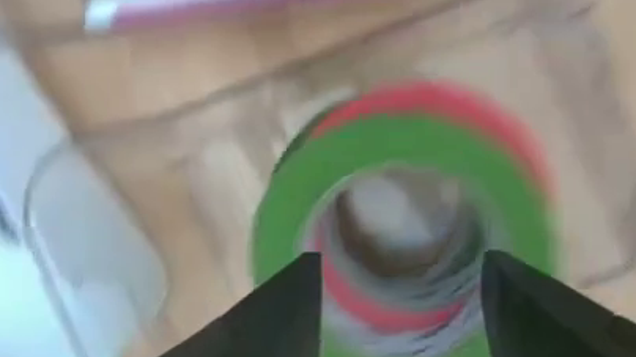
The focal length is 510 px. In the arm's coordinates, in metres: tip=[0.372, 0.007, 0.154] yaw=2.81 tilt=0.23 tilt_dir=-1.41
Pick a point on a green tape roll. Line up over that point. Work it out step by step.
Green tape roll: at (381, 142)
Where the gripper would land: (412, 173)
Offset right in the image ≈ -0.011 m
Offset up in the image ≈ 0.022 m
Image right, in the arm's axes = (cos(yaw), sin(yaw)) = (cos(2.81), sin(2.81)) = (-0.946, 0.326)
Image up, in the arm's axes = (-sin(yaw), cos(yaw)) = (-0.326, -0.946)
Move = offset right × image right + offset up × image up = -0.011 × (-0.946, 0.326) + 0.022 × (-0.326, -0.946) = (0.003, -0.024) m
Target = tip + move = (0.372, 0.007) + (0.003, -0.024) = (0.375, -0.017) m
Length of the move = √(0.003² + (-0.024)²) = 0.024 m
Lined up to begin with (within 0.02 m)? 0.024 ≥ 0.02, so no
